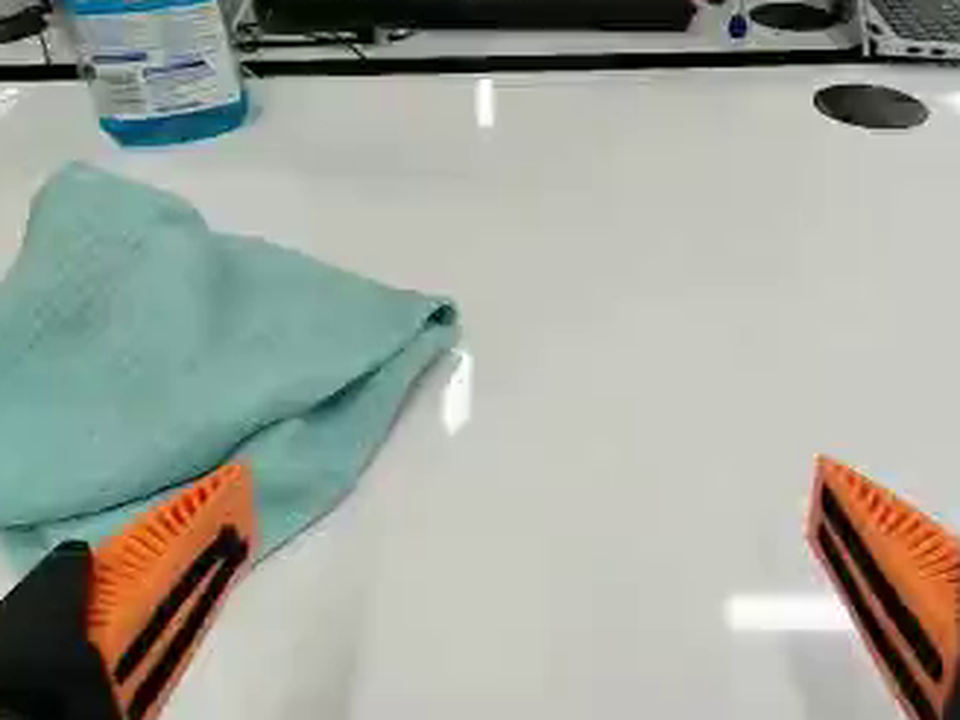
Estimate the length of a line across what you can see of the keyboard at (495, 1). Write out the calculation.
Real size: about 43.9 cm
Opposite edges: (256, 1), (692, 1)
Size in the image = 692 - 256 = 436 px
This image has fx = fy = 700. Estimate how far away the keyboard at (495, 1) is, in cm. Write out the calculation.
Distance from the camera = focal length * real size / size in the image = 700 * 43.9 / 436 = 70.5 cm
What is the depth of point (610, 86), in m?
0.617
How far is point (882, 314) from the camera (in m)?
0.366
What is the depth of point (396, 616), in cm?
23.1
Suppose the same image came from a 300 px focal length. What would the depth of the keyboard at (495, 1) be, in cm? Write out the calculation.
Distance from the camera = focal length * real size / size in the image = 300 * 43.9 / 436 = 30.2 cm
